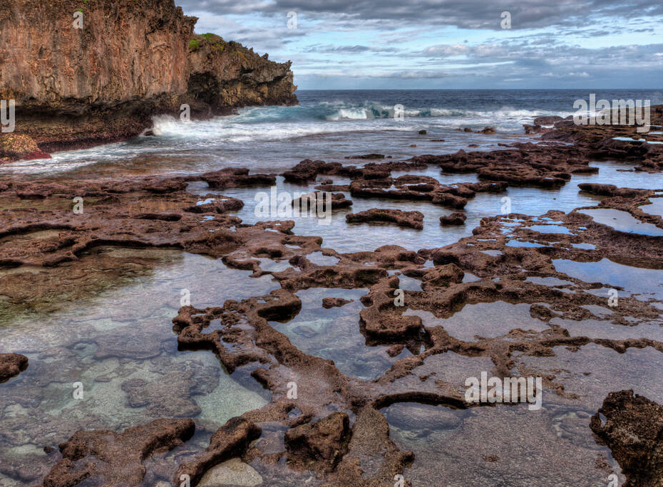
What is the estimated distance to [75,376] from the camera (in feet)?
17.2

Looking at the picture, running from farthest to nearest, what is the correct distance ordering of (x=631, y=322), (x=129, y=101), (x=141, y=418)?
(x=129, y=101), (x=631, y=322), (x=141, y=418)

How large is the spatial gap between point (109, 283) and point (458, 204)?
8.74m

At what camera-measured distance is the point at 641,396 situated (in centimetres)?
471

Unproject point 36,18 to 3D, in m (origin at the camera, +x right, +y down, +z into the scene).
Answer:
(-13.04, -9.95, 22.32)

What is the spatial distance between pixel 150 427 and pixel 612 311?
5.86m

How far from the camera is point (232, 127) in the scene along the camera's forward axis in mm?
43821

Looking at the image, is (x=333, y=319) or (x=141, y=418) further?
(x=333, y=319)

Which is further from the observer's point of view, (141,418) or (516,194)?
(516,194)

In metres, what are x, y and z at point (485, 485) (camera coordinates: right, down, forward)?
(1.11, 1.76, 3.93)

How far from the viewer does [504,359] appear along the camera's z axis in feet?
18.8

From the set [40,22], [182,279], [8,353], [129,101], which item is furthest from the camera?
[129,101]

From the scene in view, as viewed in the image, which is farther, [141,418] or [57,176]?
[57,176]

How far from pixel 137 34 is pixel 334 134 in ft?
48.9

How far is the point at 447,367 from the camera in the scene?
5659 mm

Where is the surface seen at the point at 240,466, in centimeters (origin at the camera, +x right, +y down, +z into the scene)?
(-71, 173, 405)

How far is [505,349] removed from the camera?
234 inches

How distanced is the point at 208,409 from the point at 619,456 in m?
3.33

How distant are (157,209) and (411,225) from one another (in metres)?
6.14

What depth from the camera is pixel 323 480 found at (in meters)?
3.91

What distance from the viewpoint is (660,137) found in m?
28.3

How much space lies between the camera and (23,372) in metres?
5.26

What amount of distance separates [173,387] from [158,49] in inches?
1217
